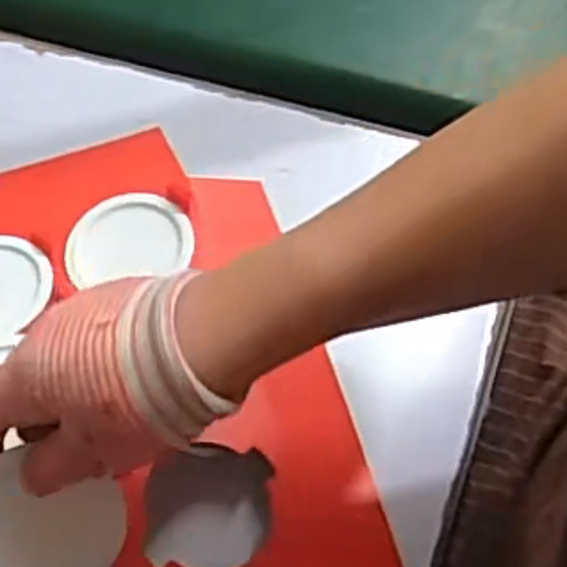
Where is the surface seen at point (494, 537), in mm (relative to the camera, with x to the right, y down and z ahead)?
(107, 130, 526)

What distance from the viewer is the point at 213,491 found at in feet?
1.730

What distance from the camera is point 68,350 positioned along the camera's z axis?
390 mm

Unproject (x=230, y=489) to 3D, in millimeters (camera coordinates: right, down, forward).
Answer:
(-28, 109, 529)

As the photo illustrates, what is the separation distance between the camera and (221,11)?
2.210ft

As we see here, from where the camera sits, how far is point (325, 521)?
1.638ft

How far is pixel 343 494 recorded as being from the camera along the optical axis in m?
0.514

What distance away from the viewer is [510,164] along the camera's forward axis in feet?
1.245

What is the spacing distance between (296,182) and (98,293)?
226mm

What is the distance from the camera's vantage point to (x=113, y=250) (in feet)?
1.807

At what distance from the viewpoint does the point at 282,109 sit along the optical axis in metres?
0.633

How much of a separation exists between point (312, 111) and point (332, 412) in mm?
200

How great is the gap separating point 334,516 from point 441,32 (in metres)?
0.329

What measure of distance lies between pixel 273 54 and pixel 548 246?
12.55 inches

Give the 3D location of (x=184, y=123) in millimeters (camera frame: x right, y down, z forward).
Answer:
(-64, -102, 638)

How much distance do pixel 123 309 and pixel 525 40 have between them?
373 millimetres

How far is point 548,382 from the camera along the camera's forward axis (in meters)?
0.590
